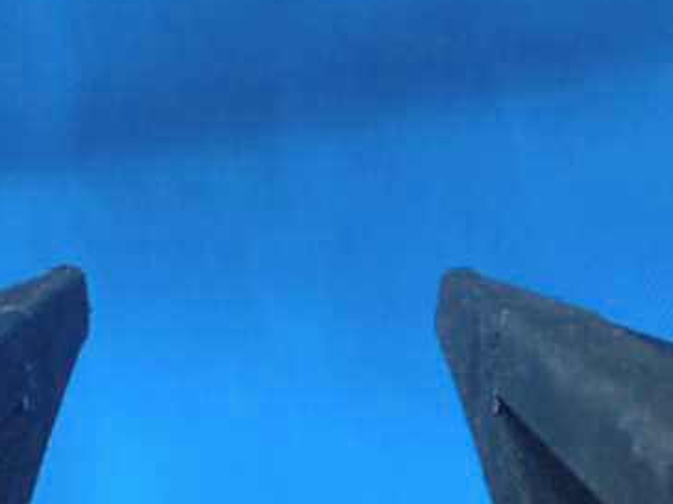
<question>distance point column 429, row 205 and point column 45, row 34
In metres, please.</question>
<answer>0.085 metres</answer>
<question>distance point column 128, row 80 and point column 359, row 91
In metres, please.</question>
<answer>0.046 metres</answer>
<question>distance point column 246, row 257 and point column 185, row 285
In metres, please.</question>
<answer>0.013 metres</answer>
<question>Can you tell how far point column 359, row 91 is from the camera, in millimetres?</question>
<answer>242 millimetres</answer>
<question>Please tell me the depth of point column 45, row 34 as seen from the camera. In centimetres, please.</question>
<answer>23.8 centimetres</answer>
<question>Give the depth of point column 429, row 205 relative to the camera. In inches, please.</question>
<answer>9.6 inches</answer>
